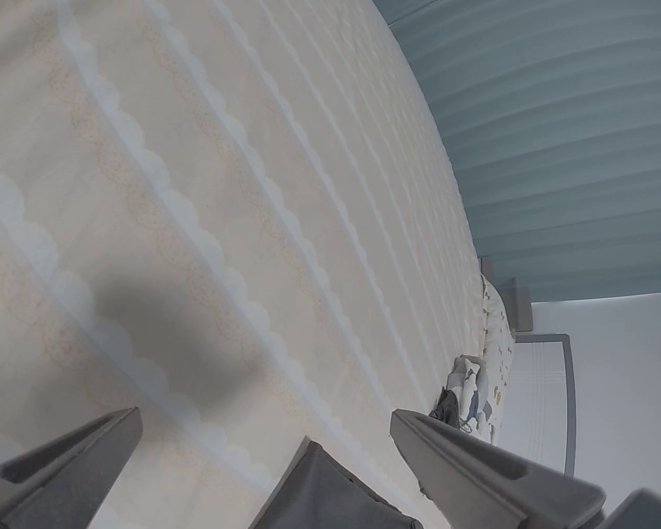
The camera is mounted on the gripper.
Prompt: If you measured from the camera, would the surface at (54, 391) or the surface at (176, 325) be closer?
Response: The surface at (54, 391).

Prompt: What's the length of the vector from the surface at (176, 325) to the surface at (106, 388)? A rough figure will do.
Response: 50mm.

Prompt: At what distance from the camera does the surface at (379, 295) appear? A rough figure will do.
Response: 334mm.

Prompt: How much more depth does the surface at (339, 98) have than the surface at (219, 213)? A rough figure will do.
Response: 171mm.

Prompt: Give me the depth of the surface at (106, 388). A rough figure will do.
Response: 92mm.

